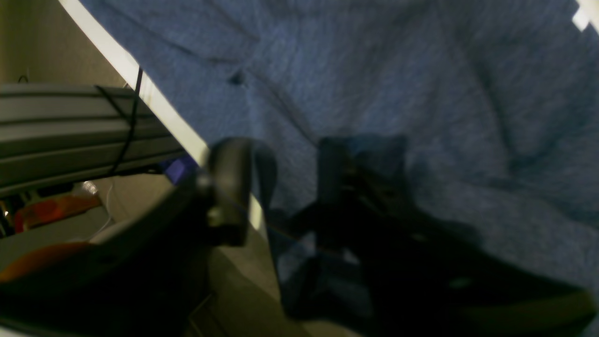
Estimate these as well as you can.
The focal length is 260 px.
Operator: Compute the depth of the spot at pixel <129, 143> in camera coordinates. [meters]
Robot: 0.197 m.
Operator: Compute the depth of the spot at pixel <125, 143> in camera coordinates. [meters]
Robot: 0.194 m.
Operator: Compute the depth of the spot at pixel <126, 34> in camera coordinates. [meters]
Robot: 0.171 m.
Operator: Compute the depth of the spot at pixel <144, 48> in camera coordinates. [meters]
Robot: 0.163 m.
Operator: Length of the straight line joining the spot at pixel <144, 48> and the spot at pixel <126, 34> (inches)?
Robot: 0.9 in.
